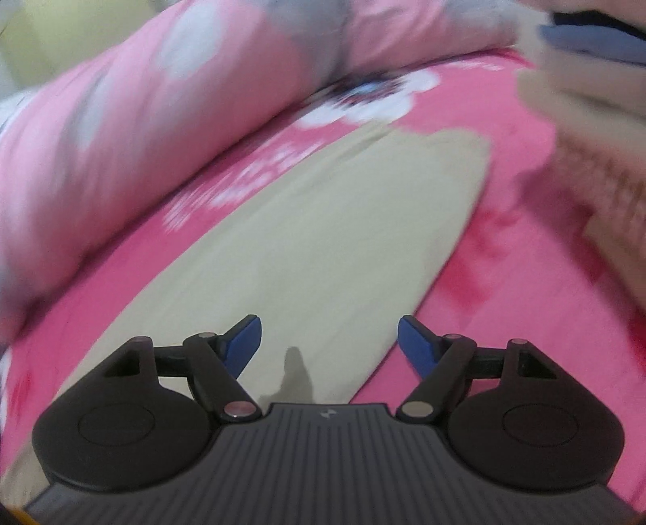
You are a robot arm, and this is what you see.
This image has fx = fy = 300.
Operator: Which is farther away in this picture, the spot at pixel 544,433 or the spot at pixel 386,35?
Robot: spot at pixel 386,35
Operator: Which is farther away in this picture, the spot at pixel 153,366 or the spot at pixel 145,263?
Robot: spot at pixel 145,263
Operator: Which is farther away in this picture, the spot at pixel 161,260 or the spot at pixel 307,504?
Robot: spot at pixel 161,260
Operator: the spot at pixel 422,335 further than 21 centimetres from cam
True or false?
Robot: false
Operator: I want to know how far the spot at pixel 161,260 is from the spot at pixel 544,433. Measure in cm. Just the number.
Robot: 33.3
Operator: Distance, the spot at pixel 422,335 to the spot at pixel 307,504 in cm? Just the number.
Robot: 8.3
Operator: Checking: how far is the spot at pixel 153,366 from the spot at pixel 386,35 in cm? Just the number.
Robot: 46.1
